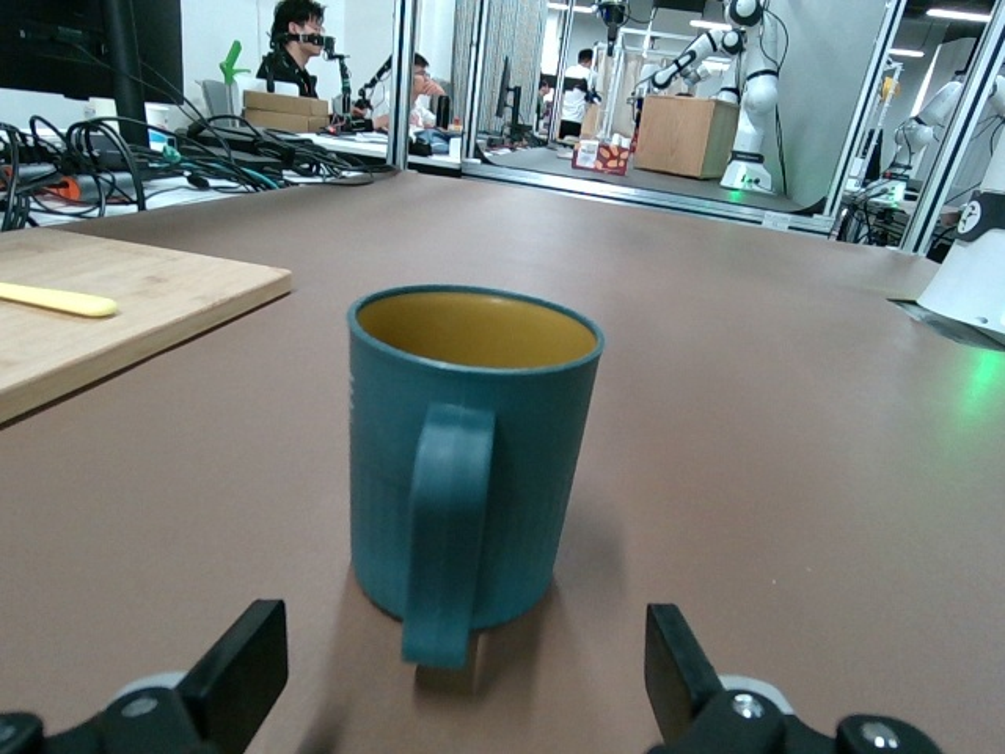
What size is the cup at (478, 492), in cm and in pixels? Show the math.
Actual span ≈ 11.8 cm
Edges: (475, 287), (480, 628)
Span in pixels = √((480 - 475)² + (628 - 287)²) = 341 px
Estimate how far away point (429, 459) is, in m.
0.15
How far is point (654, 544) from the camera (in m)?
0.25
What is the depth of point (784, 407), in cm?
41.0
